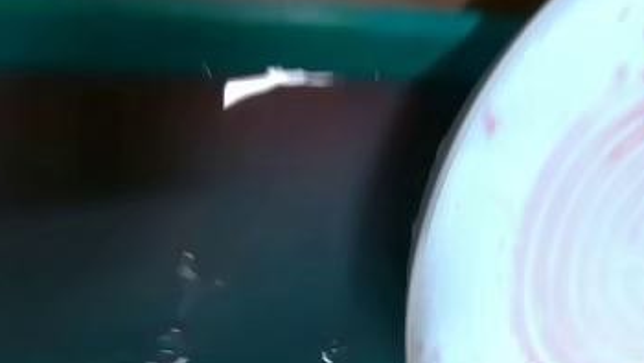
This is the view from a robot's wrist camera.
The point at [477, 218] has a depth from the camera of 143mm.
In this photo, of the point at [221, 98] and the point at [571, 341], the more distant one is the point at [571, 341].
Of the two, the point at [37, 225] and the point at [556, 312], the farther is the point at [556, 312].
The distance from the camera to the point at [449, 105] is 151mm.
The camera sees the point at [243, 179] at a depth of 142mm.
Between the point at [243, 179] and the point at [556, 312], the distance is 93mm.
